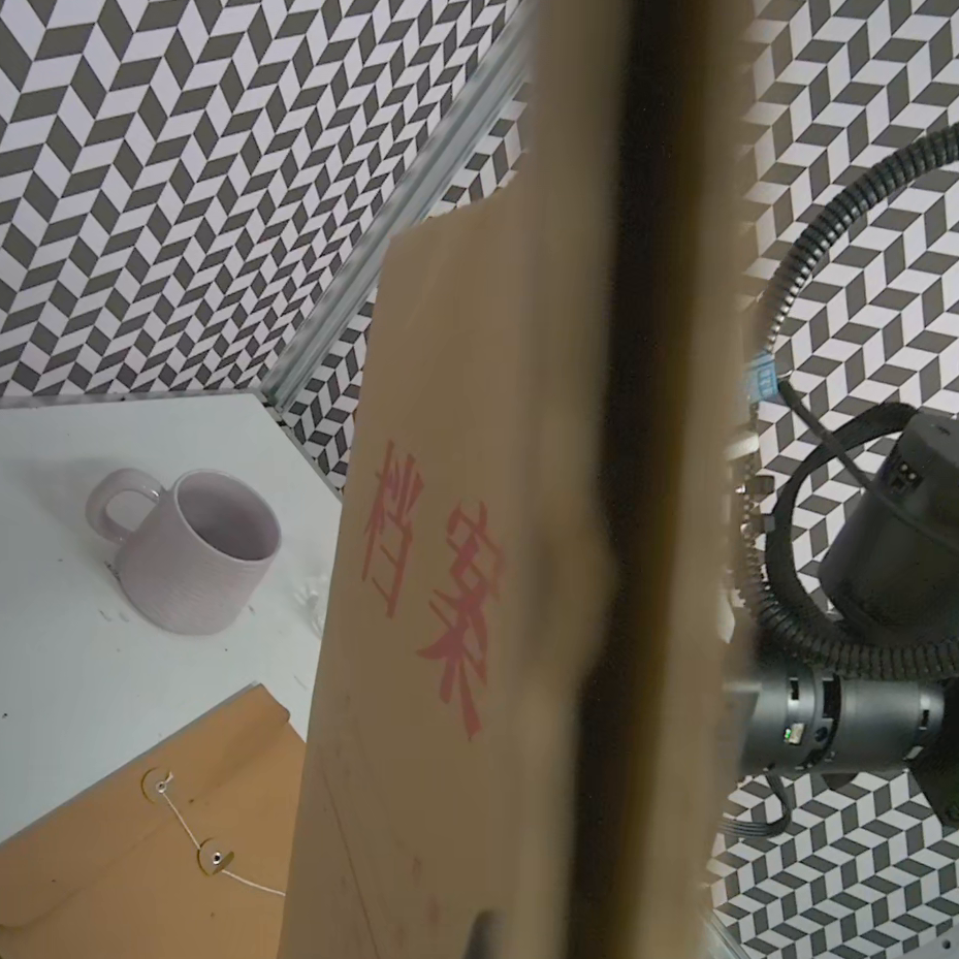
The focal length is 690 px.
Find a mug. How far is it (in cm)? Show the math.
Location: (196, 556)
Opposite edges: (94, 490), (255, 586)
Apparent size = √((255 - 94)² + (586 - 490)²) = 187 px
Physical size ≈ 13.6 cm
Distance = focal length × physical size / apparent size = 690 × 13.6 / 187 = 50.2 cm
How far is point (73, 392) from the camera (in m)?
0.64
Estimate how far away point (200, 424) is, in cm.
72.0
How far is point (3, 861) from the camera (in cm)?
38.4
